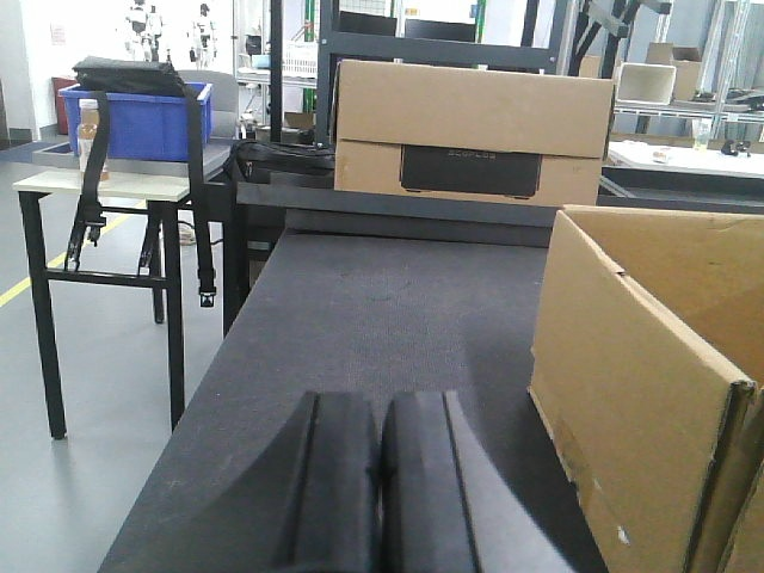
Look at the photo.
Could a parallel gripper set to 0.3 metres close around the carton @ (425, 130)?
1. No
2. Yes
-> 2
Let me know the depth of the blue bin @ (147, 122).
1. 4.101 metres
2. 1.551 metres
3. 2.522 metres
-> 2
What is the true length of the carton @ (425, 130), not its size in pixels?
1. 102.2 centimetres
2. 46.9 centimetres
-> 2
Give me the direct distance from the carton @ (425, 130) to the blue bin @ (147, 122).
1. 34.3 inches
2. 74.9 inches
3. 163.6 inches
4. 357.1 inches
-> 1
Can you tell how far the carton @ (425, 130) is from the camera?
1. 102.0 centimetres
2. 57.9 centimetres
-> 1
